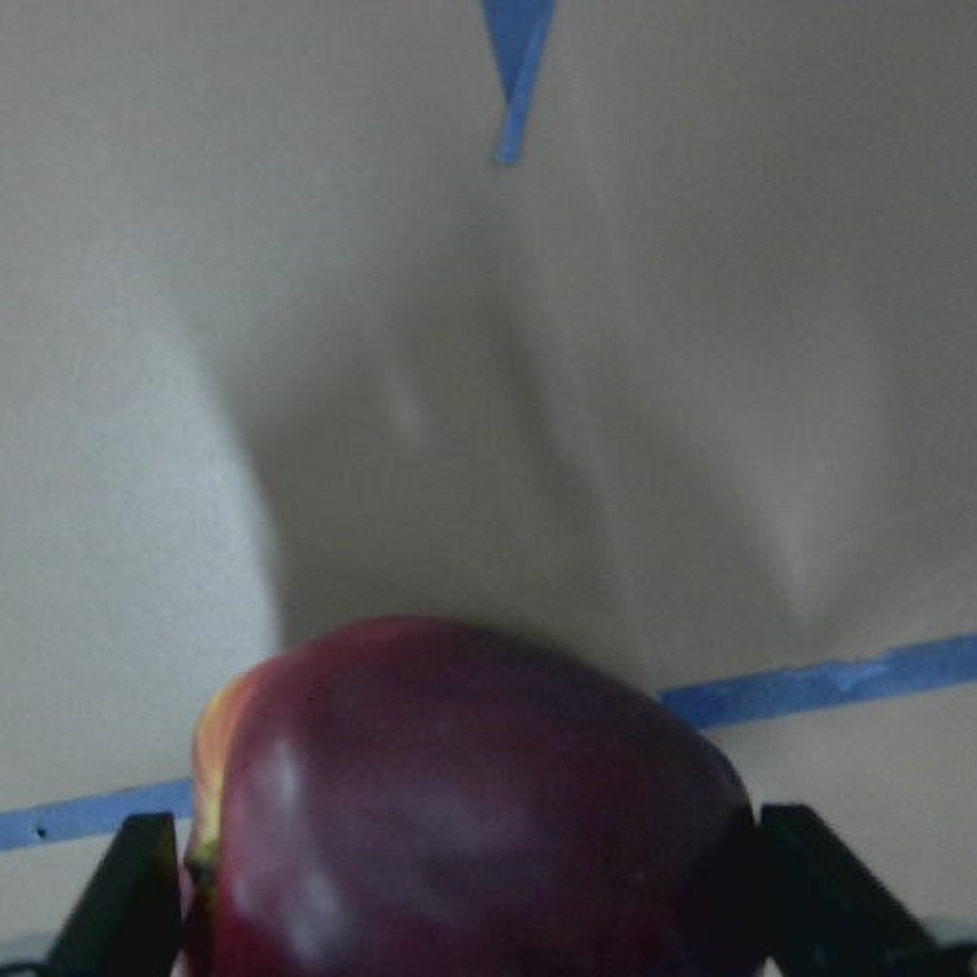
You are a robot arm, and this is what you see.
**in gripper frame, up/down to the red apple @ column 440, row 798 in inches?**
up 0.5

